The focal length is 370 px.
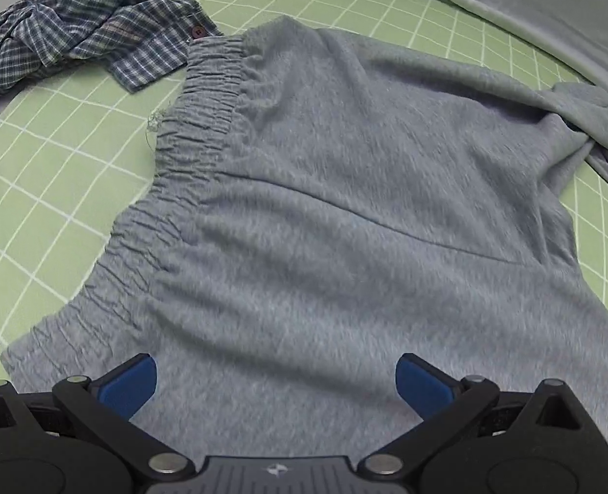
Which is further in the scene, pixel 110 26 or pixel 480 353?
pixel 110 26

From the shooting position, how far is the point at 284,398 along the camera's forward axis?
165 millimetres

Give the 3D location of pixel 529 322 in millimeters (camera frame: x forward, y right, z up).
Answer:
(194, 144, -45)

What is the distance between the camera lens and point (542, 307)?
20.0cm

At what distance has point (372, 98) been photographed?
23.8 cm

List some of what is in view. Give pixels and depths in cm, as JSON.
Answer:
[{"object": "green checked mat", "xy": [32, 189], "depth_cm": 20.8}, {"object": "crumpled blue plaid shirt", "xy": [32, 42], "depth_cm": 21.2}]

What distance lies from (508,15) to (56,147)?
54.3cm

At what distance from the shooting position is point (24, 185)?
0.21m

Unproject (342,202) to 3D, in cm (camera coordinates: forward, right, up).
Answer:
(19.9, 2.1, 2.5)

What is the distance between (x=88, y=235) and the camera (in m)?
0.20

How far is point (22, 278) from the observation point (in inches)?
7.15

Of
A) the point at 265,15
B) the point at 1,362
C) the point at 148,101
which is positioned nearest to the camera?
the point at 1,362

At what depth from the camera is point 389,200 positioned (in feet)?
0.68

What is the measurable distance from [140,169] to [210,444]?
6.93 inches

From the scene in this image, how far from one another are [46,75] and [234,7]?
0.20 m

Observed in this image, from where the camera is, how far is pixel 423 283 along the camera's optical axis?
0.19 metres

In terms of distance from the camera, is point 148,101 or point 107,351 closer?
point 107,351

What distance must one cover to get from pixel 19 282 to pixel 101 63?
21.4 centimetres
